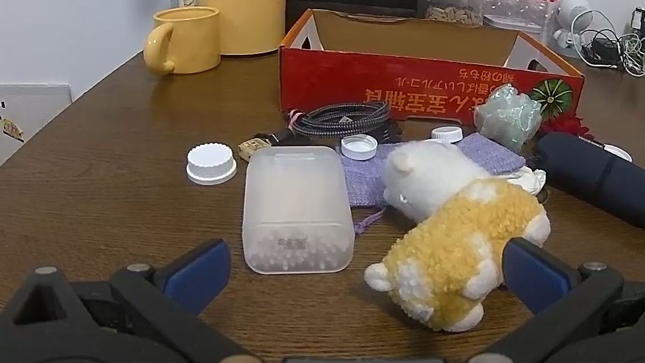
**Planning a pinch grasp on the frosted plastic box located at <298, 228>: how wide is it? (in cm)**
6.2 cm.

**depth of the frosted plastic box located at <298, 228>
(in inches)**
9.1 in.

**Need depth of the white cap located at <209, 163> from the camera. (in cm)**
31.3 cm.

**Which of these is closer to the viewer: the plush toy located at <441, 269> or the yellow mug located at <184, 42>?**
The plush toy.

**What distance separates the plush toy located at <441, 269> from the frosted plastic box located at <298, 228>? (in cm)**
8.4 cm.

